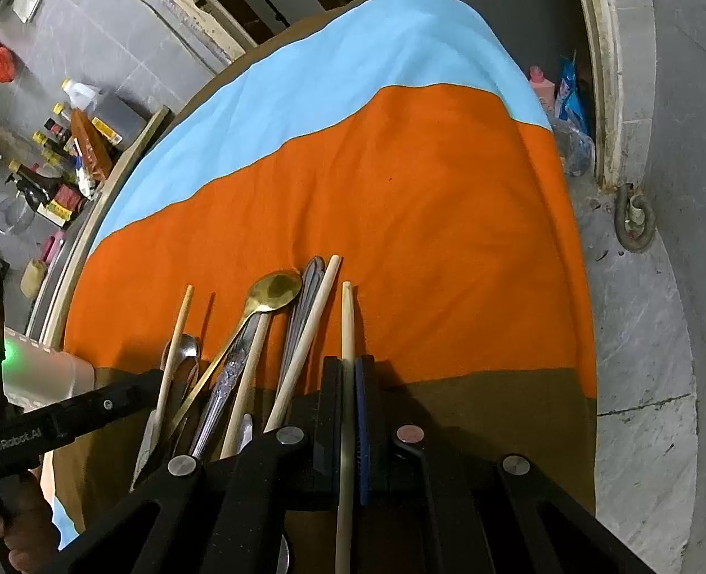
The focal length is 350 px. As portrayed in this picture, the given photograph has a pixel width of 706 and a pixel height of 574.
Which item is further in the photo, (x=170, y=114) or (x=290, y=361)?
(x=170, y=114)

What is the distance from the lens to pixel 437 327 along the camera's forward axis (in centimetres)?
11.7

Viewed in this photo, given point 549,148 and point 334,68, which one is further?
point 334,68

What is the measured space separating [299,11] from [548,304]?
193.0 cm

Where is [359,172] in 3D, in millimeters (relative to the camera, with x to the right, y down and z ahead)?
(4, -56, 165)

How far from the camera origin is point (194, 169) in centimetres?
27.5

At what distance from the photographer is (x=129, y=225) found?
30.1 centimetres

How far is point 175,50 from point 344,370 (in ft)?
2.434

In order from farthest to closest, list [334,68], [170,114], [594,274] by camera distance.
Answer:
1. [594,274]
2. [170,114]
3. [334,68]

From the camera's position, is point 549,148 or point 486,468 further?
point 549,148

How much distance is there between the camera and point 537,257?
0.119m

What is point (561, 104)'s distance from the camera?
76.9 centimetres

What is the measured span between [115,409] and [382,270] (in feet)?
0.480

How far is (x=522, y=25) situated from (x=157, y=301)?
1093 mm

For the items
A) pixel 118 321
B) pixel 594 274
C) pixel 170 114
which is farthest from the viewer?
pixel 594 274

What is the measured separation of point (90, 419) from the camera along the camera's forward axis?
114 millimetres

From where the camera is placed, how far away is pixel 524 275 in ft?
0.380

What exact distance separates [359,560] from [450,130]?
0.602 ft

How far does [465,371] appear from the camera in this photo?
10.6 centimetres

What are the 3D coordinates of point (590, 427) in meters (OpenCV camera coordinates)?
(0.084, 0.050, 0.093)

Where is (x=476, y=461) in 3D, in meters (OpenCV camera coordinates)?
(0.030, 0.042, 0.072)

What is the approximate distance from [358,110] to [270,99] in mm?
103

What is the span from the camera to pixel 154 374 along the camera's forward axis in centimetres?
16.0
